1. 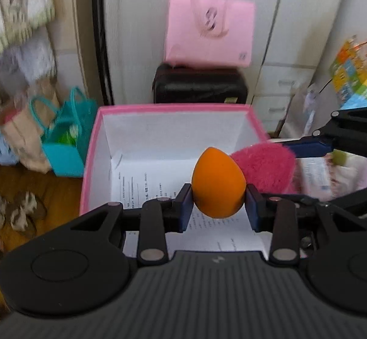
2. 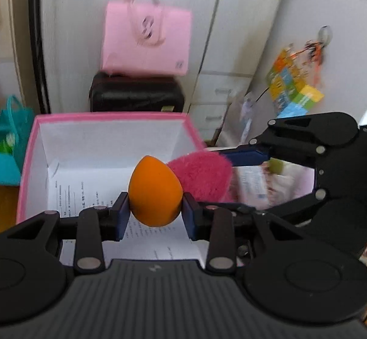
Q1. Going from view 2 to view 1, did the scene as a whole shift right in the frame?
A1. yes

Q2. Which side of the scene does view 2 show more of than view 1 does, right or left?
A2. right

